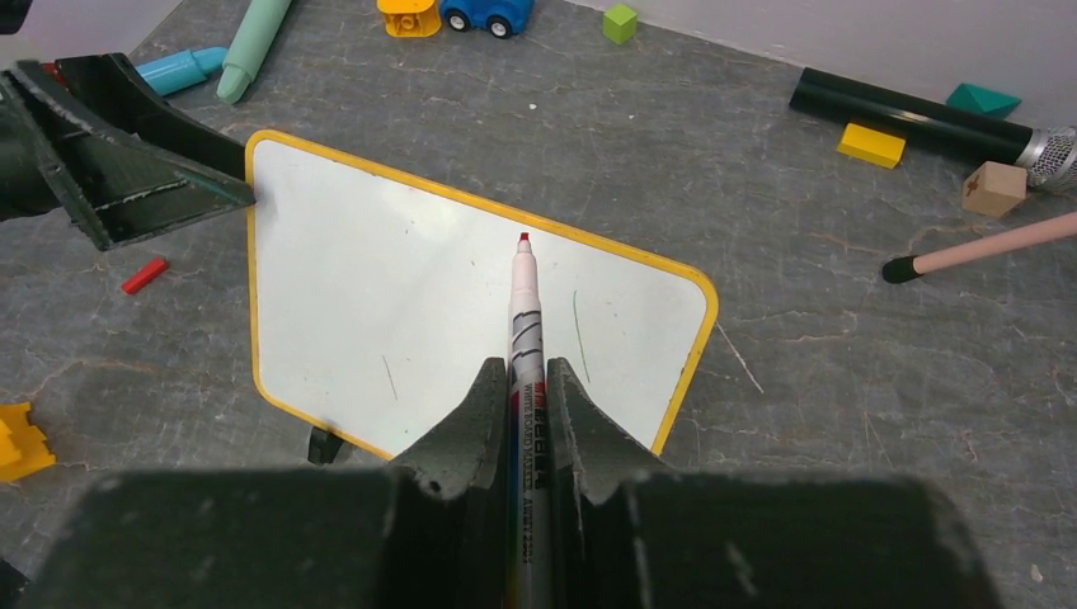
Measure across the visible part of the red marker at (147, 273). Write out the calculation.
Actual size ≈ 4.4 cm
Endpoints: (125, 291), (165, 260)
Size in the image = √((165 − 125)² + (291 − 260)²) = 51 px
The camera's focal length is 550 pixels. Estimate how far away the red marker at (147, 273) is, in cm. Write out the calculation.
Distance = focal length × actual size ÷ size in the image = 550 × 4.4 ÷ 51 = 47.5 cm
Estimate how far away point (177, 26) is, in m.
0.636
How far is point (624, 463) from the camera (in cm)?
7.8
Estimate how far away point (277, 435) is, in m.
0.435
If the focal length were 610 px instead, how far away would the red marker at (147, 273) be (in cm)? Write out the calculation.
Distance = focal length × actual size ÷ size in the image = 610 × 4.4 ÷ 51 = 52.6 cm
